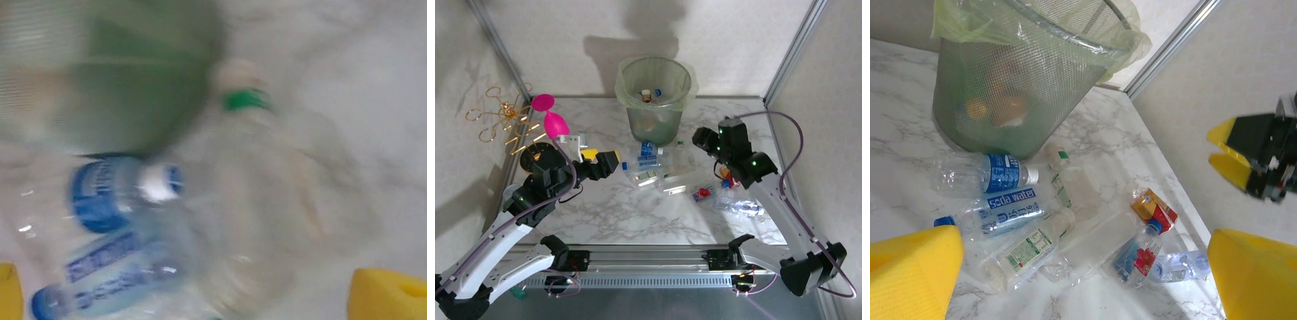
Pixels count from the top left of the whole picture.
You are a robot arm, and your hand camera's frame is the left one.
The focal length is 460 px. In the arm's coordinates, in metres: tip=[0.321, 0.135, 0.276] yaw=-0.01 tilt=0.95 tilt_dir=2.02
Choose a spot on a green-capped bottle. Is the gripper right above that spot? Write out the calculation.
Green-capped bottle: pixel (245, 181)
Where the gripper would land: (397, 299)
Gap right in the picture ≈ -0.095 m
Gap up in the picture ≈ 0.086 m
Picture right, in the arm's axes = (cos(yaw), sin(yaw)) = (cos(-0.01), sin(-0.01)) = (1.000, -0.010)
Picture up, in the arm's axes = (-sin(yaw), cos(yaw)) = (0.010, 1.000)
Move = gap right × picture right + gap up × picture up = -0.095 × (1.000, -0.010) + 0.086 × (0.010, 1.000) = (-0.094, 0.087) m
New position = tip + move = (0.321, 0.135) + (-0.094, 0.087) = (0.227, 0.222) m
Length of the move = √((-0.094)² + 0.087²) = 0.128 m
Lined up (within 0.02 m)? 0.128 ≥ 0.02, so no
